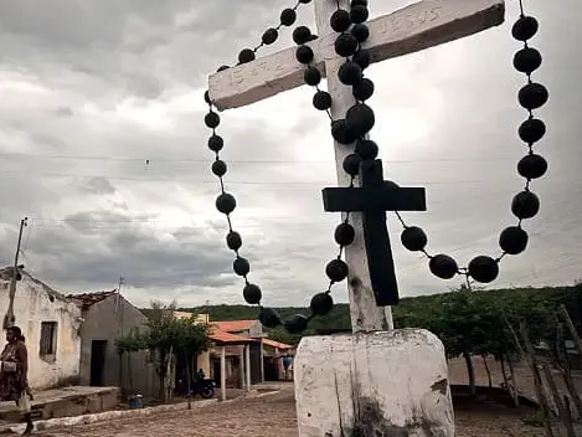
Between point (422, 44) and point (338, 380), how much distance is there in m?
2.46

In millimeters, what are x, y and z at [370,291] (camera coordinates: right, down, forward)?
(519, 474, 3095)

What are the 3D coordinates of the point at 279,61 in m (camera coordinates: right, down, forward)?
(-0.09, -1.30, 3.79)

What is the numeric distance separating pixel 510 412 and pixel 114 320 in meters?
17.4

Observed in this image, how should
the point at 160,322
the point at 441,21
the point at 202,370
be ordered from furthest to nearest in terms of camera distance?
the point at 202,370 → the point at 160,322 → the point at 441,21

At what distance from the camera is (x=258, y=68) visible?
151 inches

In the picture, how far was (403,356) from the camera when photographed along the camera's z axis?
267 cm

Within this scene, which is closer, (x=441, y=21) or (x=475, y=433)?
(x=441, y=21)

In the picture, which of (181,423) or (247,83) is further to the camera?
(181,423)

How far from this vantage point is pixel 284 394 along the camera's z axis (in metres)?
23.1

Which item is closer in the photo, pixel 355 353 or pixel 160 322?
pixel 355 353

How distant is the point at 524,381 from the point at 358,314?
2331 cm

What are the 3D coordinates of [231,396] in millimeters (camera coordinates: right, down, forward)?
(-3113, 9221, 24275)

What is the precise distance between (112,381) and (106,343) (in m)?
1.84

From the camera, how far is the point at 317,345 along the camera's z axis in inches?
113

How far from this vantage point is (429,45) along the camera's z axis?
138 inches

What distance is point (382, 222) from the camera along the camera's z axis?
3.04 metres

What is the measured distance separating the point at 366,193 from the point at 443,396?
1256mm

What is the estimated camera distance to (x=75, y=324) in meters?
20.1

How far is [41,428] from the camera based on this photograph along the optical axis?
10.4 m

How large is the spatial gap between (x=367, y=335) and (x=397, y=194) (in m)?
0.91

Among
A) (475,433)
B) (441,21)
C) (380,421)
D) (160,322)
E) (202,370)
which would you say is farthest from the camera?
(202,370)

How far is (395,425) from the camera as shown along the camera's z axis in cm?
261
